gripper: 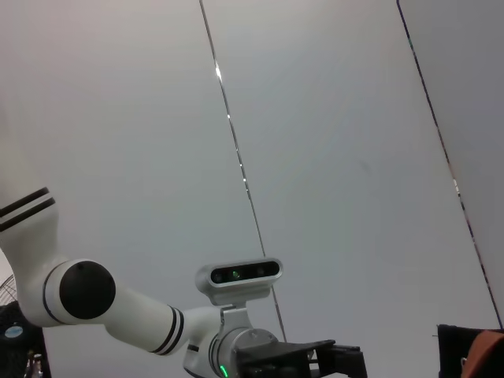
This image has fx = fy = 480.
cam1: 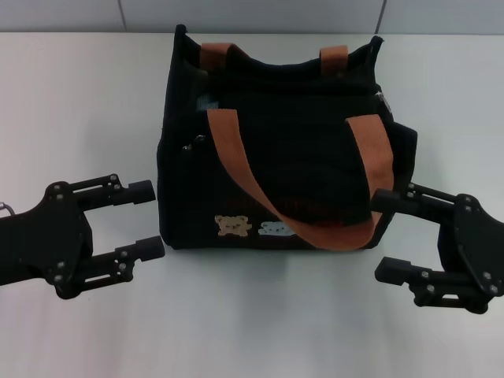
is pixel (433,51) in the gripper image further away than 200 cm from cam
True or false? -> false
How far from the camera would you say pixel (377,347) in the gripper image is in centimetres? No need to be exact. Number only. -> 92
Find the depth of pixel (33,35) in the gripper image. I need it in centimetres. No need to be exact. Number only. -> 89
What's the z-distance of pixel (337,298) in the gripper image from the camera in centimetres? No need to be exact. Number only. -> 92
